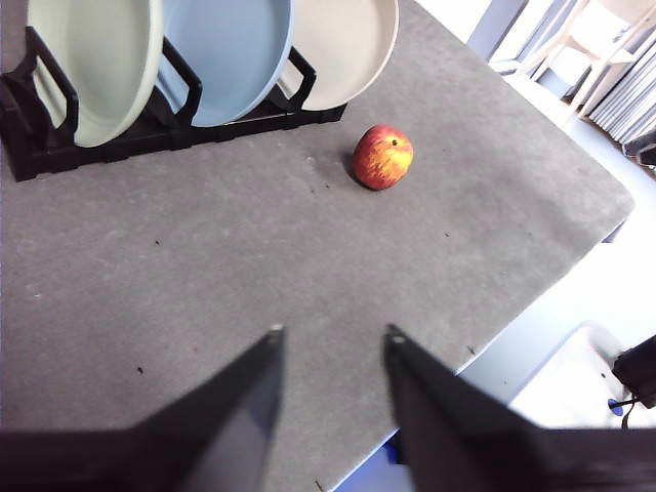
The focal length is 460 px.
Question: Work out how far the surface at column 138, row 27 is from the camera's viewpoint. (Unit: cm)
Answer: ~38.5cm.

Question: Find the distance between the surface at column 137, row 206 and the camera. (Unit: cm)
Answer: ~44.8cm.

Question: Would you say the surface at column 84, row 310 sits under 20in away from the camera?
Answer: Yes.

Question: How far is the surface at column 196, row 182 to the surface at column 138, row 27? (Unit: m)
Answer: ~0.152m.

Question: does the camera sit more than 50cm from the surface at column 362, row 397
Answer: No.

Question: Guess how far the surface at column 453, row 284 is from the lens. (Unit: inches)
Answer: ~21.1in.

